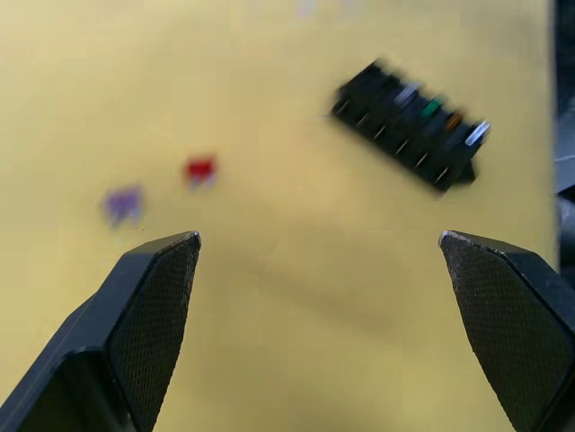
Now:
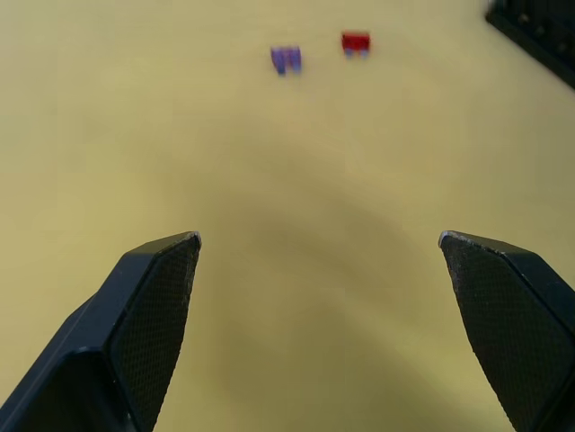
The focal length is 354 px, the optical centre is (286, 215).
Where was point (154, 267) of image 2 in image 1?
on the gripper
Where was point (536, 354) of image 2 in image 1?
on the gripper
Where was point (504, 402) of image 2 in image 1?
on the gripper
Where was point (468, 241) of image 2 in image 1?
on the gripper
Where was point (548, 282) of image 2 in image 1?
on the gripper
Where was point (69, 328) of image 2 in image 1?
on the gripper
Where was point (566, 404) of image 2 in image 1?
on the gripper
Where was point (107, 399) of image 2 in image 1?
on the gripper
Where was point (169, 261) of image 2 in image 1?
on the gripper
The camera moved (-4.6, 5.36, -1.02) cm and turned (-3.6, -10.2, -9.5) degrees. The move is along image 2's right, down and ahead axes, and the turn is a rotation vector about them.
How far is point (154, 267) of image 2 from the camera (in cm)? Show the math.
In image 1: it moves with the camera, so can't triangulate
Estimated depth ≈ 7.1 cm
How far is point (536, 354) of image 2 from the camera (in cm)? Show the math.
In image 1: it moves with the camera, so can't triangulate
Estimated depth ≈ 6.3 cm
